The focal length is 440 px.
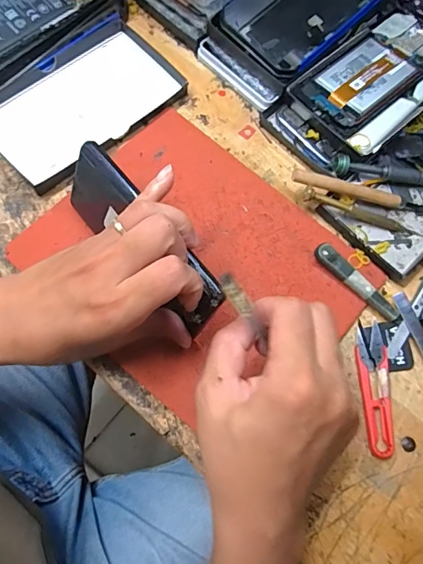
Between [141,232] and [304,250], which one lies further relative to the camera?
[304,250]

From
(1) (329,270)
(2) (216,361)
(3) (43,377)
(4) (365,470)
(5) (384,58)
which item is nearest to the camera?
(2) (216,361)

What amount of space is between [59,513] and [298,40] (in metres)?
0.524

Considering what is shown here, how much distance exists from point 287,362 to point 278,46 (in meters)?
0.320

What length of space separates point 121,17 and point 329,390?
42.2cm

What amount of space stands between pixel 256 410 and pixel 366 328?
17.4 centimetres

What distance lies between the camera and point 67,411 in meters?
0.525

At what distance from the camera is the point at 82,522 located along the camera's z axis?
0.455 m

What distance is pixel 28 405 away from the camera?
1.678 feet

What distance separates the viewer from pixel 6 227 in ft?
1.222

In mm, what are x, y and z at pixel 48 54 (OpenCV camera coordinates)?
(-156, -217, 416)

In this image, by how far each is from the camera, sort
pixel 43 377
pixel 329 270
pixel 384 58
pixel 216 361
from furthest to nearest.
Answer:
pixel 43 377
pixel 384 58
pixel 329 270
pixel 216 361

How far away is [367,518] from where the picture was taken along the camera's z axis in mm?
326

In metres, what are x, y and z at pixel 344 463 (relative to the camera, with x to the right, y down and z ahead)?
(0.100, 0.136, 0.338)

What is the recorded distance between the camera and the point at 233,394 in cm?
25.0

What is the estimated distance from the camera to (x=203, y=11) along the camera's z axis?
409mm

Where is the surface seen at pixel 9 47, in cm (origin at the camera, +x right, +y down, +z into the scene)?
(-18.4, -21.4, 39.7)

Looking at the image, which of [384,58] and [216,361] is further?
[384,58]

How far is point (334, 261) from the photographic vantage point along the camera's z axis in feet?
1.204

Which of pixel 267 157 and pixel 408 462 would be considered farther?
pixel 267 157

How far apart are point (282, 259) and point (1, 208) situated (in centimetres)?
24.4

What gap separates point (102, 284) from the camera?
0.862 ft

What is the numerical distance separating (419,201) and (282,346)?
254mm
